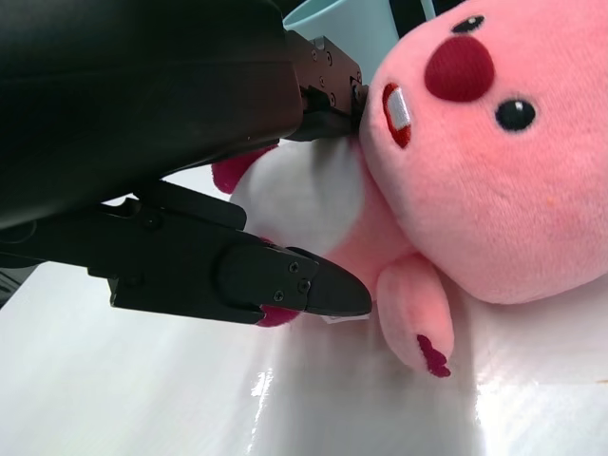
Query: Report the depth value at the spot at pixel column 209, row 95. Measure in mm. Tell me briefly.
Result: The range from the camera to the spot at pixel column 209, row 95 is 68 mm.
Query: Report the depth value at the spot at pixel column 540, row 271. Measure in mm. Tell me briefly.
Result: The range from the camera to the spot at pixel column 540, row 271 is 112 mm.
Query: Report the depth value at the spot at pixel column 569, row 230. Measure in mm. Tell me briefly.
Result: The range from the camera to the spot at pixel column 569, row 230 is 102 mm.
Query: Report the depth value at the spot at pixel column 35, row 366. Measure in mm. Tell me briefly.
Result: The range from the camera to the spot at pixel column 35, row 366 is 309 mm.
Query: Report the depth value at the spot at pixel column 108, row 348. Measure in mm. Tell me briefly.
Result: The range from the camera to the spot at pixel column 108, row 348 is 273 mm.
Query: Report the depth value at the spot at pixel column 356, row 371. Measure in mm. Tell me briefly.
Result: The range from the camera to the spot at pixel column 356, row 371 is 171 mm.
